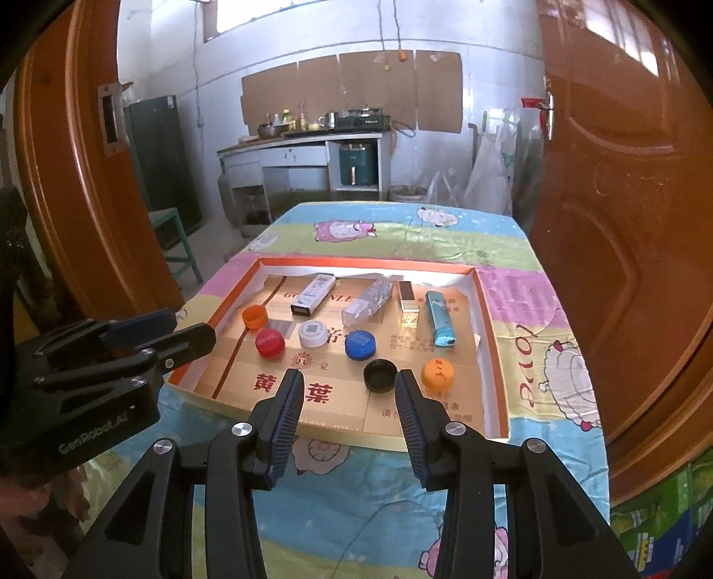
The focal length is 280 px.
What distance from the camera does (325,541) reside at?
0.450 feet

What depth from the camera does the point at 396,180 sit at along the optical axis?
1897mm

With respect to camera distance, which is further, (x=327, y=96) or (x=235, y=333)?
(x=327, y=96)

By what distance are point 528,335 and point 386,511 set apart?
241 millimetres

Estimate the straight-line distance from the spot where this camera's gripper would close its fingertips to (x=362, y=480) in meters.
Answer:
0.10

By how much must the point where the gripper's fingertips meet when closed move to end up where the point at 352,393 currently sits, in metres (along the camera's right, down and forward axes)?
(0.000, 0.041, 0.105)

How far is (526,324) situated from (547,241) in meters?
0.70

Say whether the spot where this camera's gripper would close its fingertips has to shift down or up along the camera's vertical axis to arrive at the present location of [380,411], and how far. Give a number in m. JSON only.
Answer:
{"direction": "down", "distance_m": 0.053}

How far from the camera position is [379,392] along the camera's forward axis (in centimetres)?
23.0

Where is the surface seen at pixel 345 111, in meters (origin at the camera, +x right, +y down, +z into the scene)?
(-0.051, -1.463, 1.698)

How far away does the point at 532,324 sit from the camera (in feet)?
0.92

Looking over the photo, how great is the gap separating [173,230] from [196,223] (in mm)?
370

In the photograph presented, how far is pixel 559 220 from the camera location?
25.77 inches

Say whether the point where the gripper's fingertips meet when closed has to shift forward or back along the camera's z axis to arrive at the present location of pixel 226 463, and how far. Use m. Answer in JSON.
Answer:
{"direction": "back", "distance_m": 0.069}

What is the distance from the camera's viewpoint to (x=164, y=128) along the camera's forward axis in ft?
5.56

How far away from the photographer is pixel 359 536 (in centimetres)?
14.0

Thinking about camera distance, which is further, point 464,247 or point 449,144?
point 449,144

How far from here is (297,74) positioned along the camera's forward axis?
1561 mm

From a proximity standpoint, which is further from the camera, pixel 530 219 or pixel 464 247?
pixel 530 219

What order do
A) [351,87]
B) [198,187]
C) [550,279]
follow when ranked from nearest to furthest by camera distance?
[550,279], [351,87], [198,187]

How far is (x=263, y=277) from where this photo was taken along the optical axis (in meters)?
0.39

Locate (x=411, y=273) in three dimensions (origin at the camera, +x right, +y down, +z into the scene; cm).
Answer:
(7.7, -4.0, 34.4)

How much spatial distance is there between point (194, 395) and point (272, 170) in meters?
1.92

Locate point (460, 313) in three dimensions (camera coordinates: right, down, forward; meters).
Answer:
(0.125, 0.009, 0.299)

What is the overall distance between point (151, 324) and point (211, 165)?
110.62 inches

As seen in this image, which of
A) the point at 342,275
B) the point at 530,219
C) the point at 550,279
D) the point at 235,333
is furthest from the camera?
the point at 530,219

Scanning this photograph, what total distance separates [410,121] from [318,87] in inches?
29.67
